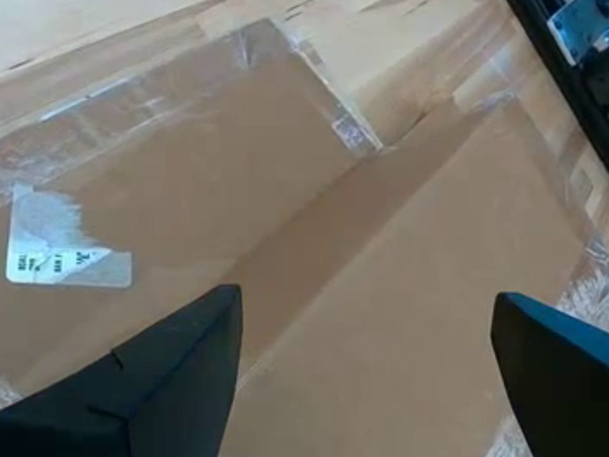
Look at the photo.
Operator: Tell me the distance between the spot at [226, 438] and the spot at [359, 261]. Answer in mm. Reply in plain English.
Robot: 68 millimetres or so.
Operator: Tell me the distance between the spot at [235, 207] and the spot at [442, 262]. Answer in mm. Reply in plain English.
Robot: 114 millimetres or so.
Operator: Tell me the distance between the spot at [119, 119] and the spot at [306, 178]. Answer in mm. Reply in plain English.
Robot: 103 millimetres or so.
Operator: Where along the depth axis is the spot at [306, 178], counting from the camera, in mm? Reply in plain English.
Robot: Its depth is about 309 millimetres.
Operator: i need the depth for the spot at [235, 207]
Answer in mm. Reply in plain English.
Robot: Approximately 275 millimetres.
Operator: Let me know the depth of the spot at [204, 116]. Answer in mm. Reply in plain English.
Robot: Somewhere near 282 millimetres.
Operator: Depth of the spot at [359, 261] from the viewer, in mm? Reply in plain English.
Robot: The depth is 176 millimetres.
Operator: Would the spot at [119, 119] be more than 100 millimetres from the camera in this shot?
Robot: Yes.
